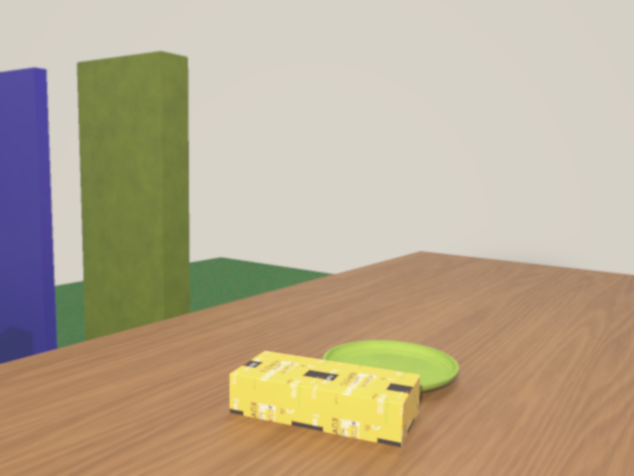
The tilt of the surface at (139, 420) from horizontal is 0 deg.
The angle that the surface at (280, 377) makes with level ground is 1 deg.
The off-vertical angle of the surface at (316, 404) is 0 deg.
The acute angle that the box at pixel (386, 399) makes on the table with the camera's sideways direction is 21 deg.
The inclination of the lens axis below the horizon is 7 deg.
